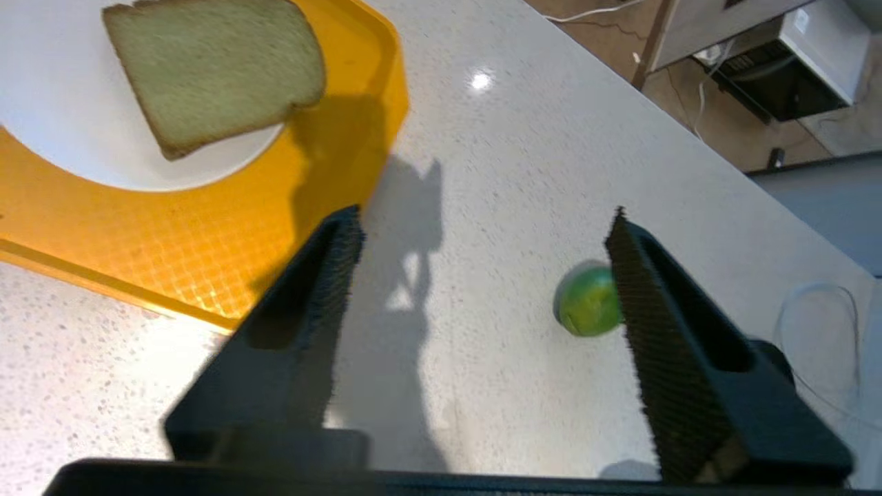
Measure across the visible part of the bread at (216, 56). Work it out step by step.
True span ~ 13.3 cm
Opposite edges: (132, 86), (308, 24)
Span in the image = sqrt((308 - 132)**2 + (86 - 24)**2) = 187 px
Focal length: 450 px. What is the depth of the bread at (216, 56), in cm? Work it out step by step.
Depth = focal length * true span / span in the image = 450 * 13.3 / 187 = 32.0 cm
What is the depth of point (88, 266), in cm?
31.9
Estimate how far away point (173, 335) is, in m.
0.343
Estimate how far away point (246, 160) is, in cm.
34.4
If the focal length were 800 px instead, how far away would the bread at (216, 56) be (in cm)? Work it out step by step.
Depth = focal length * true span / span in the image = 800 * 13.3 / 187 = 56.9 cm
